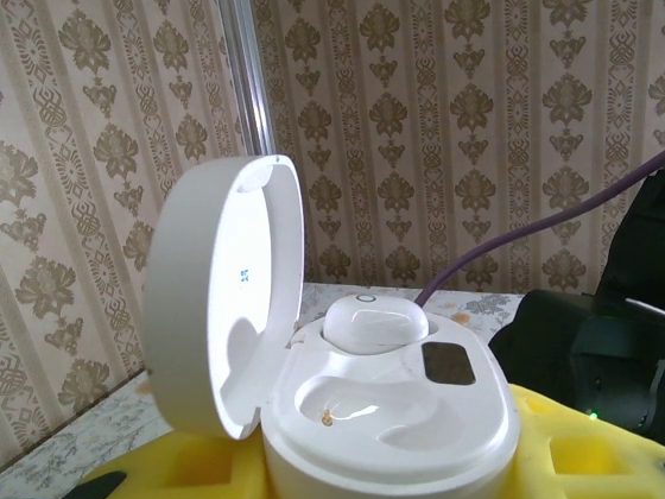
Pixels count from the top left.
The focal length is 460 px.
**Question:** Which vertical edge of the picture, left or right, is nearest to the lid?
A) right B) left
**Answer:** B)

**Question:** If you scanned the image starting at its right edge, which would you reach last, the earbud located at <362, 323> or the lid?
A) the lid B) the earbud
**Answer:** A)

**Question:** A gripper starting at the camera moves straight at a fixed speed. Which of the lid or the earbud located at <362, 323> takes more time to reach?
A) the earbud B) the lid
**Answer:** A)

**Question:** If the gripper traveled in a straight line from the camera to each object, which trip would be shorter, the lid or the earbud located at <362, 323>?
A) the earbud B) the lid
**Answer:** B)

